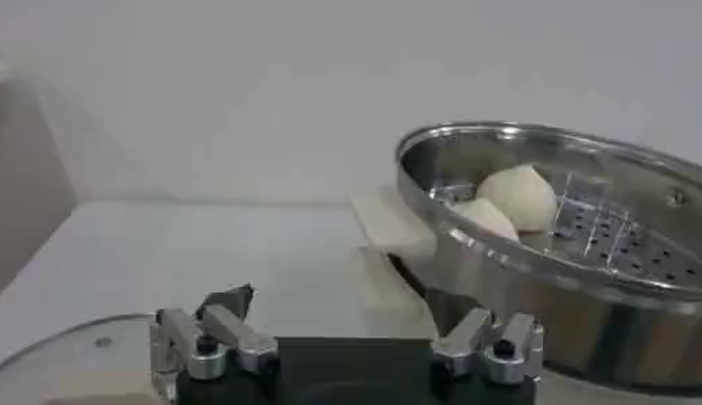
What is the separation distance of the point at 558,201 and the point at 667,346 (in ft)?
0.831

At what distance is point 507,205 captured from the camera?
17.15 inches

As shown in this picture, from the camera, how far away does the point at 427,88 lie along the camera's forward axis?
0.677 meters

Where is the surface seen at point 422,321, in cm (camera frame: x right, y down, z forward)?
(5.3, 8.9, 34.7)

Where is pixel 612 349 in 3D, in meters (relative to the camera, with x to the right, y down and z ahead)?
(0.146, 0.082, 0.266)

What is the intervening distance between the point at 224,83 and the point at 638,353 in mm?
573

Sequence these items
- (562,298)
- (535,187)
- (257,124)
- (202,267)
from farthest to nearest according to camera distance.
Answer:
(257,124) → (202,267) → (535,187) → (562,298)

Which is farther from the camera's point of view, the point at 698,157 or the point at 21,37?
the point at 698,157

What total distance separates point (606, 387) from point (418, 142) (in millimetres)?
239

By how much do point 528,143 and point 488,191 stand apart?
8.7 centimetres

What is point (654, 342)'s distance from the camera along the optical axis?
0.261 metres

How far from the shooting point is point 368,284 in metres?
0.371

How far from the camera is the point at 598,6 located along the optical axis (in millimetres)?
647

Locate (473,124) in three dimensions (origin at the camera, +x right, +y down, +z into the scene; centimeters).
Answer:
(12.8, -8.2, 48.1)

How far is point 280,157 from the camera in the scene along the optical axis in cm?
70.7

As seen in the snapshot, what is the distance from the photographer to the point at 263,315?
0.518 m

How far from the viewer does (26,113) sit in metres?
0.639

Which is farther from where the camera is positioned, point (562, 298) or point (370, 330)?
point (370, 330)

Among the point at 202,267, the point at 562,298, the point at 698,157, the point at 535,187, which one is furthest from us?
the point at 698,157

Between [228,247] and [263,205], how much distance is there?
13.0 centimetres

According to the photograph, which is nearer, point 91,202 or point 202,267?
point 202,267

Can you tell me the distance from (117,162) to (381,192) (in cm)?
51.3

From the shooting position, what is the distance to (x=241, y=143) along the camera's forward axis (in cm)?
69.0
